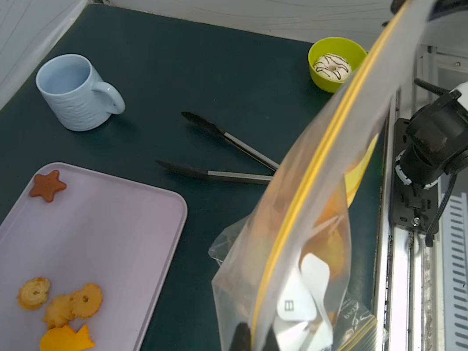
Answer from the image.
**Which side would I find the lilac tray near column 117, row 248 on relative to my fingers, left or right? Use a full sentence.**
Aligning the TCP with the lilac tray near column 117, row 248 requires a shift to the left.

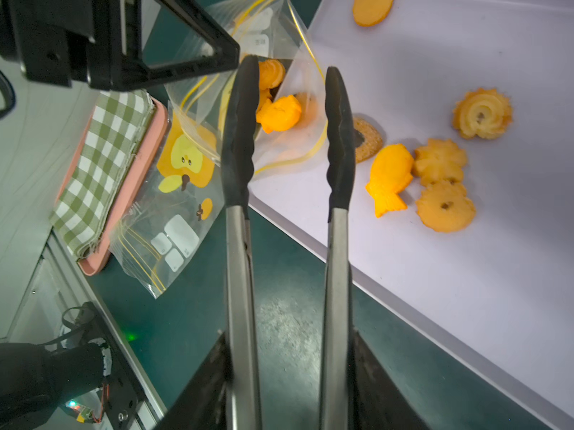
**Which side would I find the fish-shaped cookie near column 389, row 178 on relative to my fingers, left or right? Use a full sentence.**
Aligning the TCP with the fish-shaped cookie near column 389, row 178 requires a shift to the right.

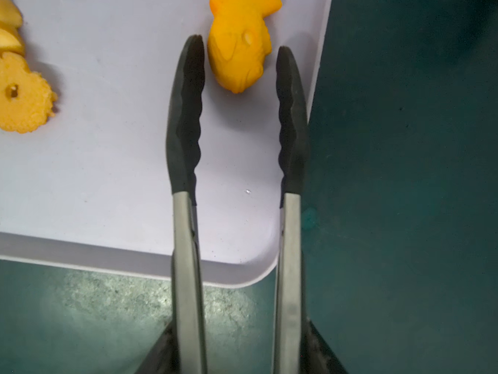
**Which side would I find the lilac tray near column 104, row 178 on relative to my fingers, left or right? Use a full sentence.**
Aligning the TCP with the lilac tray near column 104, row 178 requires a shift to the left.

